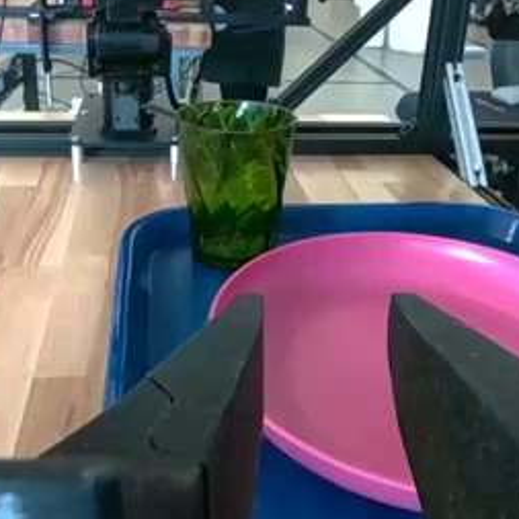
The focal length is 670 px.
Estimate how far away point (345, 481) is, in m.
0.29
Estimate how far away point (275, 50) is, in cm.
195.2
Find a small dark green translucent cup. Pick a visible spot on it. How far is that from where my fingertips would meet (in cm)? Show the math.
Where the fingertips would meet: pixel (335, 327), depth: about 11.0 cm
Small dark green translucent cup: pixel (243, 228), depth: about 49.6 cm
Forward = object depth - fingertip depth = 49.6 - 11.0 = 38.6 cm
Right of the fingertips: about -3.3 cm
Down from the fingertips: about -0.6 cm
Straight-line distance = sqrt(forward^2 + right^2 + down^2) = sqrt(38.6^2 + (-3.3)^2 + (-0.6)^2) = 38.7 cm
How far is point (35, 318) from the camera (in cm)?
44.3
